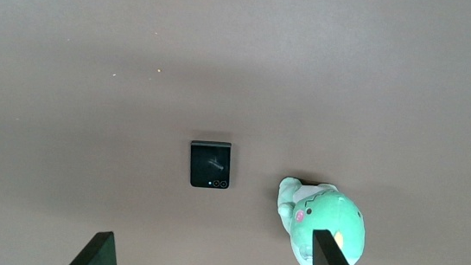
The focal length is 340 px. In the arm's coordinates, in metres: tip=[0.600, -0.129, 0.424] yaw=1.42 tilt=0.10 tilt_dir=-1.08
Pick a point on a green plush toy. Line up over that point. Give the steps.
Green plush toy: at (308, 208)
Going straight down, the gripper lands at: (248, 105)
Error right in the picture ≈ 0.087 m
Error up in the picture ≈ -0.122 m
Picture right, in the arm's axes = (cos(yaw), sin(yaw)) = (cos(1.42), sin(1.42)) = (0.150, 0.989)
Picture up, in the arm's axes = (-sin(yaw), cos(yaw)) = (-0.989, 0.150)
Move = error right × picture right + error up × picture up = 0.087 × (0.150, 0.989) + (-0.122) × (-0.989, 0.150) = (0.134, 0.068) m
New position = tip + move = (0.600, -0.129) + (0.134, 0.068) = (0.734, -0.061) m
Length of the move = √(0.134² + 0.068²) = 0.150 m
Lined up before the move (within 0.02 m)? 0.150 ≥ 0.02, so no
